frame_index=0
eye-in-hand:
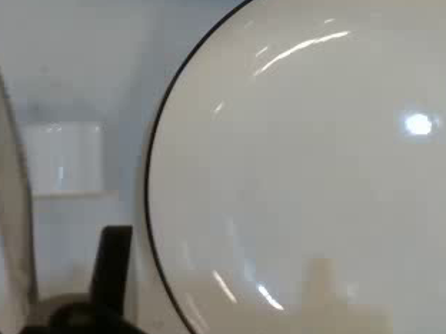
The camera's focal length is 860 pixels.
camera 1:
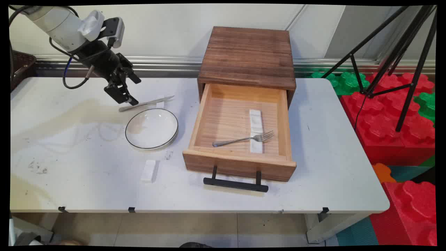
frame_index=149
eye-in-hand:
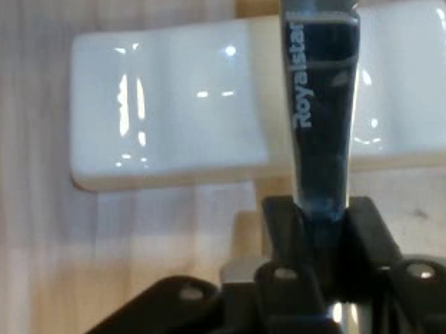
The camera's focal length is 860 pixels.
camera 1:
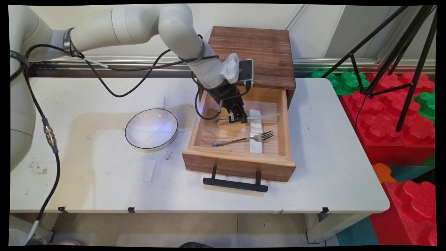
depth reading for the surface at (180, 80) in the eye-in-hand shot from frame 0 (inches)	13.8
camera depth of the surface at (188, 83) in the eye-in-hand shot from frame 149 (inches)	9.2
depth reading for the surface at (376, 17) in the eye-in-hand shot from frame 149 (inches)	9.2
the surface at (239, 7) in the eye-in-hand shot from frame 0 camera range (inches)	13.9
